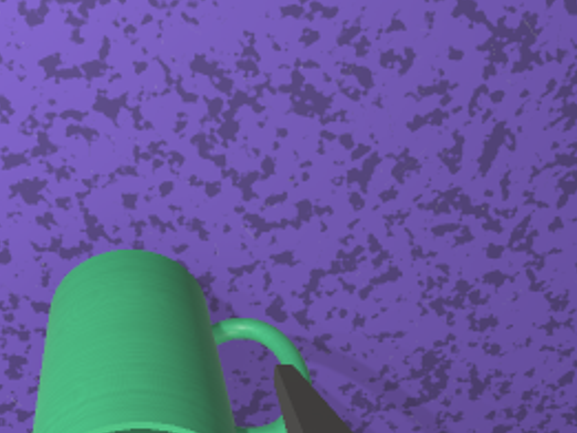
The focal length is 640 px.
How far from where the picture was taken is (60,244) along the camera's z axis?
0.319 meters

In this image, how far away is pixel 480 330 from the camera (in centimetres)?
40.8

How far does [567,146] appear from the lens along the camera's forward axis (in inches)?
14.31

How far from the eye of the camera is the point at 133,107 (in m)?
0.294
